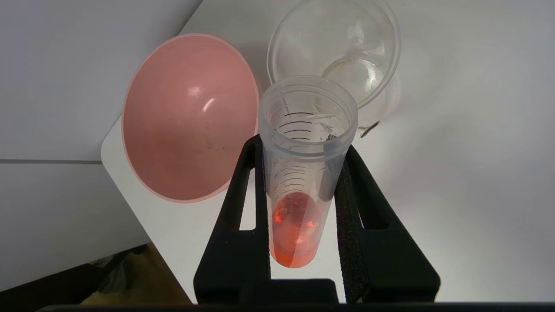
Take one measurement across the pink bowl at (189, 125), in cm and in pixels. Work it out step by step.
True size ≈ 14.9 cm
Edges: (149, 189), (228, 42)
Apparent size = √((228 − 149)² + (189 − 42)²) = 167 px
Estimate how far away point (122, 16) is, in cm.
28.5
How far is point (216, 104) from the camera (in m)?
0.313
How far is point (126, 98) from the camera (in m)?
0.271
